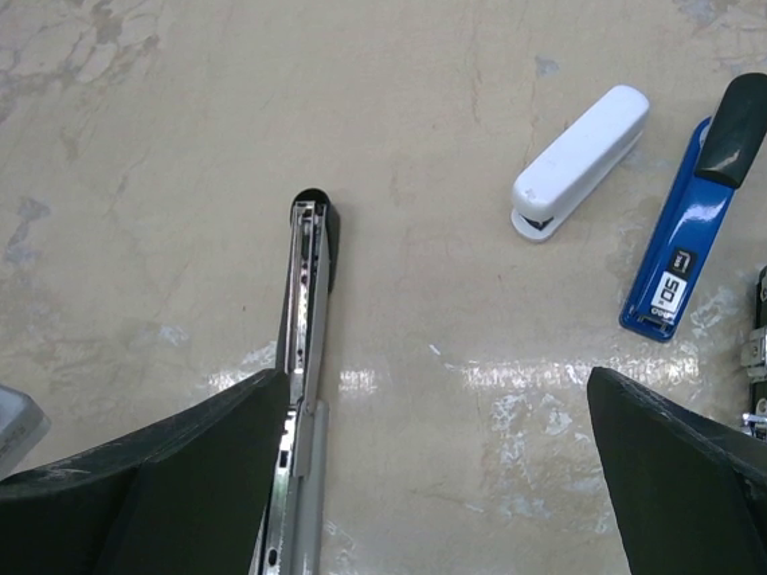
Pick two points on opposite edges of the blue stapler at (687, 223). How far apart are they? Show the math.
Physical size ≈ 15.2 cm
Edge pixels: (638, 332), (757, 73)
Size in the image = sqrt((757 - 638)^2 + (332 - 73)^2) = 285 px
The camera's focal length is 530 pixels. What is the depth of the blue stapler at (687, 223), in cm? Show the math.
Distance from the camera = focal length * physical size / size in the image = 530 * 15.2 / 285 = 28.3 cm
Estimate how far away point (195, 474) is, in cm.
9.4
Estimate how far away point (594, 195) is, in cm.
34.4
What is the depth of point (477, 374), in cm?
33.3
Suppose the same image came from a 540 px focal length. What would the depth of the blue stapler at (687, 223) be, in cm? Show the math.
Distance from the camera = focal length * physical size / size in the image = 540 * 15.2 / 285 = 28.8 cm
